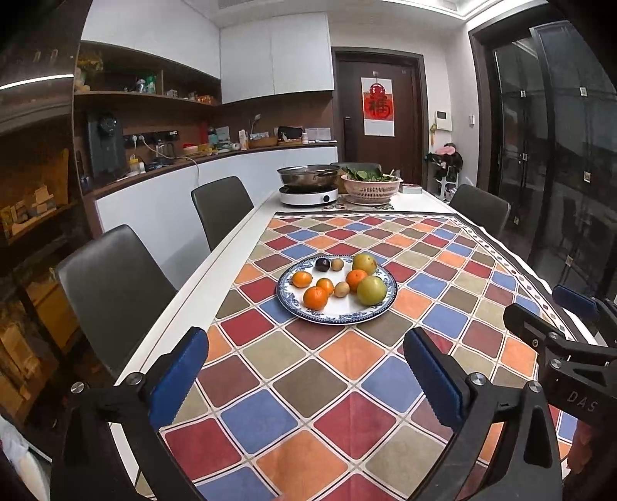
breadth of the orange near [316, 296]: 4 centimetres
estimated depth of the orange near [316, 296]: 37 centimetres
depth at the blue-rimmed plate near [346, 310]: 38 centimetres
